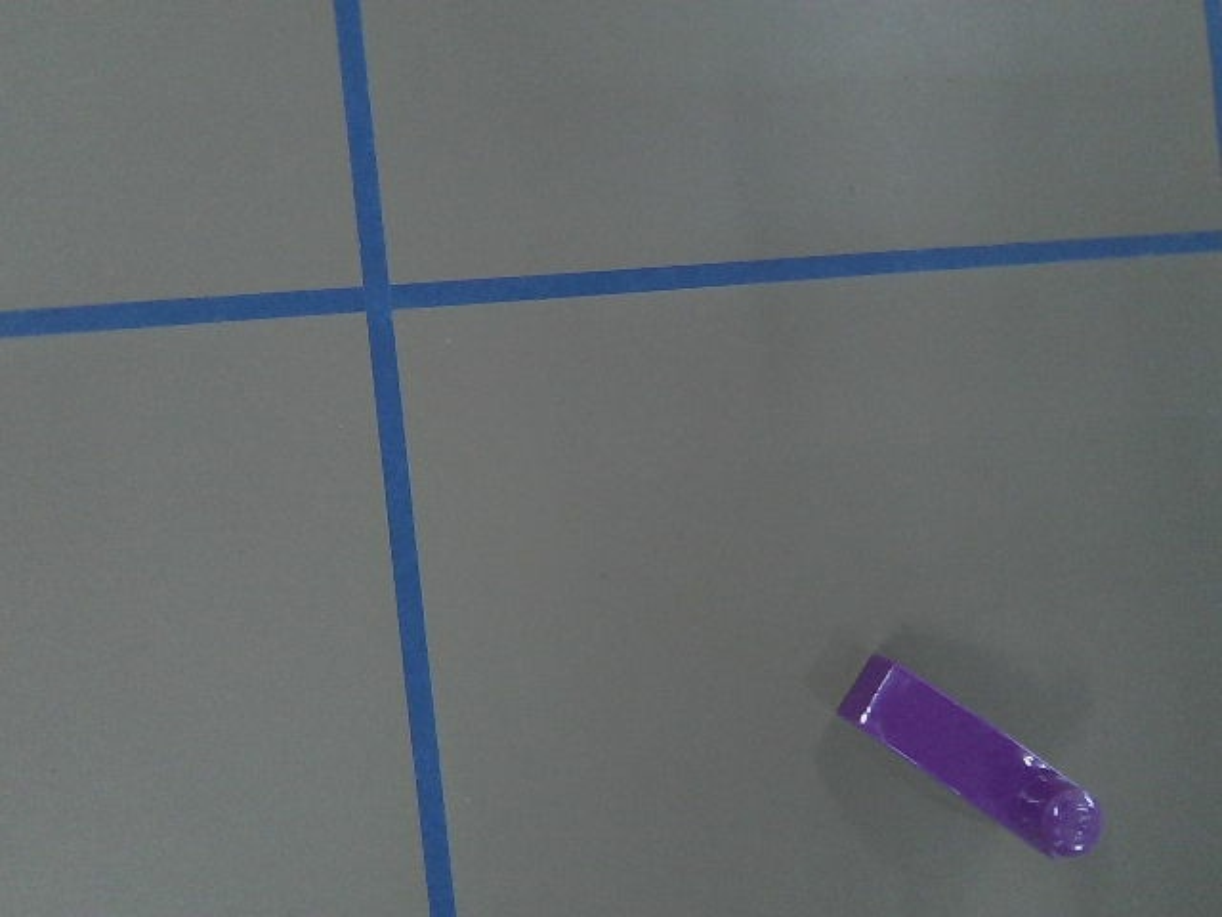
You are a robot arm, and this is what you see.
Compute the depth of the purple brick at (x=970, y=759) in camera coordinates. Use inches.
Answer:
14 inches.
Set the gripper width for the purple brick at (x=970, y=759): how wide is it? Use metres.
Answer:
0.03 metres.
